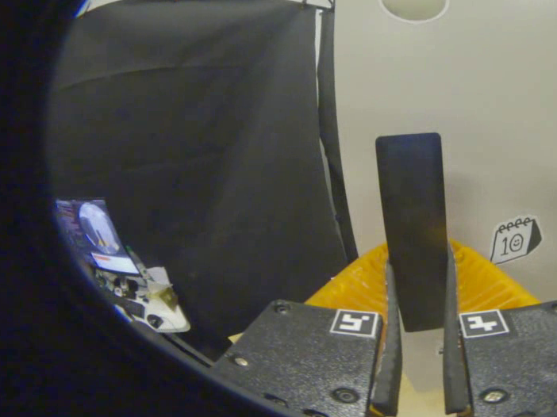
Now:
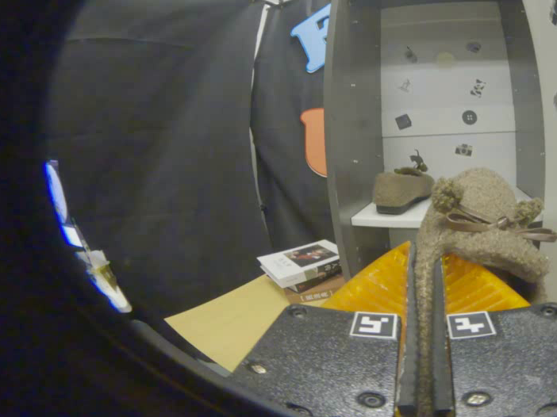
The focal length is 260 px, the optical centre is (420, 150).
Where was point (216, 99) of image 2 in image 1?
[284, 111]
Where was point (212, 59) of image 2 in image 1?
[274, 74]
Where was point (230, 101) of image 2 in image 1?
[298, 111]
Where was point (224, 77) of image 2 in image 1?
[289, 90]
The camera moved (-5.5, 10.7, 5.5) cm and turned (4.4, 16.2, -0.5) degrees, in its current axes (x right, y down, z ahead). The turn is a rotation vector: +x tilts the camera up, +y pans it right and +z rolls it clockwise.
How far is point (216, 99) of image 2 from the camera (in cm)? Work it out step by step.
Match in image 1: (284, 111)
Lens distortion: too large to triangulate
Depth ≈ 82.6 cm
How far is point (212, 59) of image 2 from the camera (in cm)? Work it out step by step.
Match in image 1: (274, 74)
Lens distortion: too large to triangulate
Depth ≈ 78.2 cm
